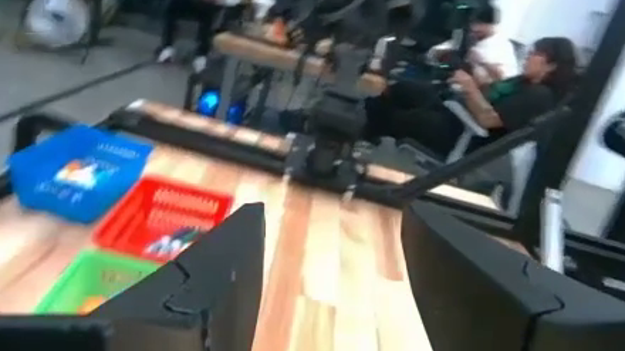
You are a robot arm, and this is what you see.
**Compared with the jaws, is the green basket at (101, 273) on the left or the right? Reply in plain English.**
From what I can see, left.

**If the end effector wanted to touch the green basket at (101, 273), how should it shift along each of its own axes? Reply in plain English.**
It's 7.1 inches left, 7.3 inches down and 9.4 inches forward in the gripper's frame.

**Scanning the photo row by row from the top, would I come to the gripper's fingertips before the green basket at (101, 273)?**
Yes.

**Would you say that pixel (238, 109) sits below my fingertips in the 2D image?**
No.

